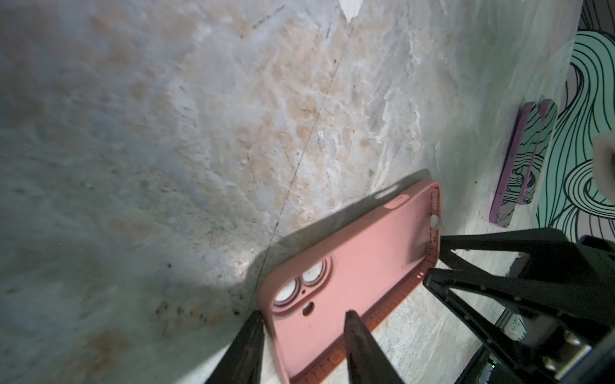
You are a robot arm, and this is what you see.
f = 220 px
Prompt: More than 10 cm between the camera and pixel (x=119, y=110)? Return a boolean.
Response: False

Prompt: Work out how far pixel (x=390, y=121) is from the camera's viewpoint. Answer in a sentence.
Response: The depth is 13.0 cm.

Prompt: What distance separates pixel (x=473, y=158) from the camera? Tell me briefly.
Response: Roughly 21.3 cm.

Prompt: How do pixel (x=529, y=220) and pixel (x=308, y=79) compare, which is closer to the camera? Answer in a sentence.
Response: It looks like pixel (x=308, y=79) is nearer.

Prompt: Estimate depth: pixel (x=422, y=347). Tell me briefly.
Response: Around 22.1 cm.

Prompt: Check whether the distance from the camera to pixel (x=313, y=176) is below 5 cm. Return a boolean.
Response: False

